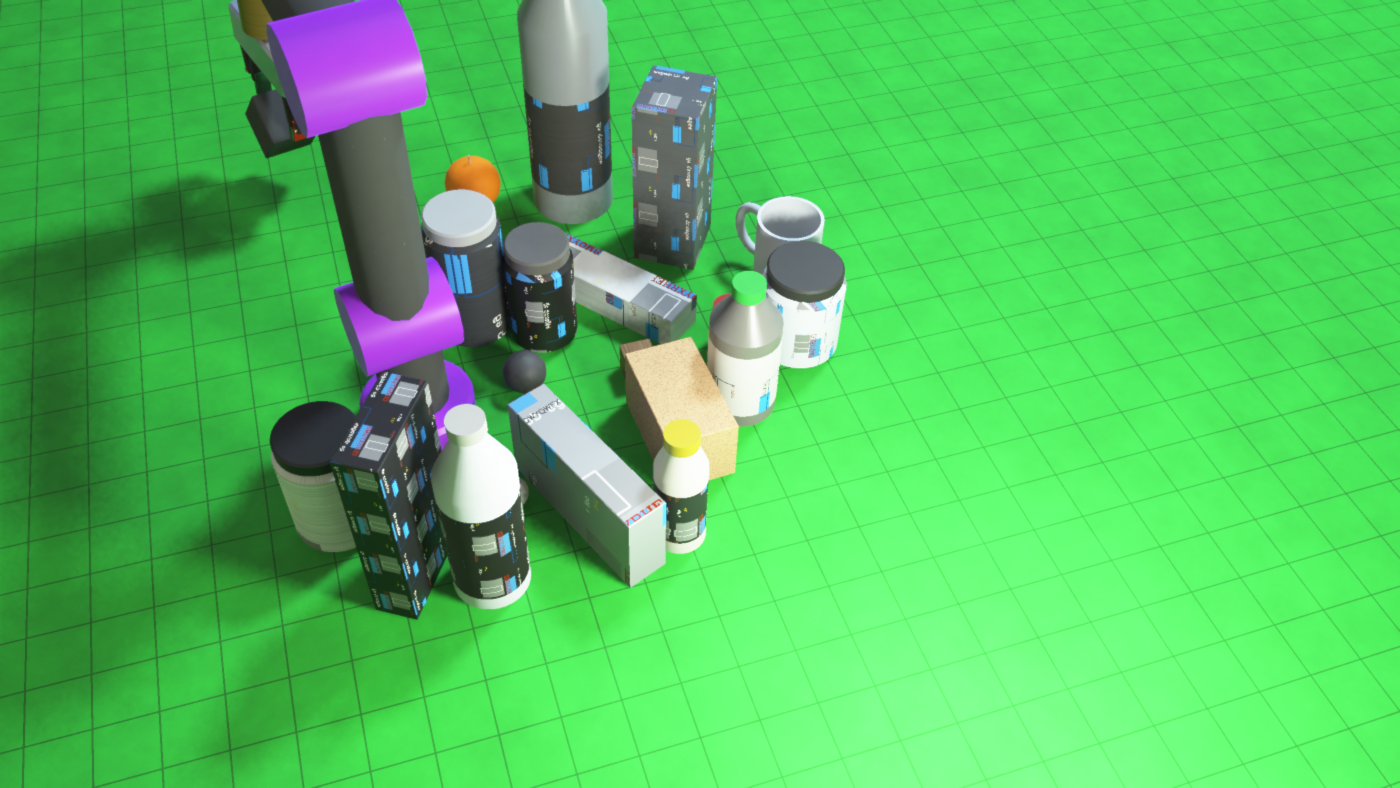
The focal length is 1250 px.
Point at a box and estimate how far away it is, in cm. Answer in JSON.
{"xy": [673, 165], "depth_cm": 122.7}
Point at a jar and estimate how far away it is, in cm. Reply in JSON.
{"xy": [540, 287], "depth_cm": 116.6}
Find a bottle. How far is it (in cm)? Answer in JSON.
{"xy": [682, 485], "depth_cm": 101.4}
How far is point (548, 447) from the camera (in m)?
1.049
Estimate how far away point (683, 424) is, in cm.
100.5
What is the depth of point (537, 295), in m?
1.173
